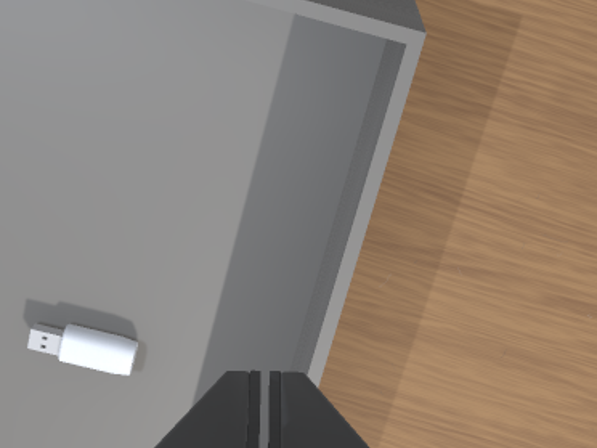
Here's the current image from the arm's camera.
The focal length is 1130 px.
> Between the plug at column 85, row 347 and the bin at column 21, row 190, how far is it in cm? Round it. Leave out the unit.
6
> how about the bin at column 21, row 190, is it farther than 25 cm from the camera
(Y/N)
Y
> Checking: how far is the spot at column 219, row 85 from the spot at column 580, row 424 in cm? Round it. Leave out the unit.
19
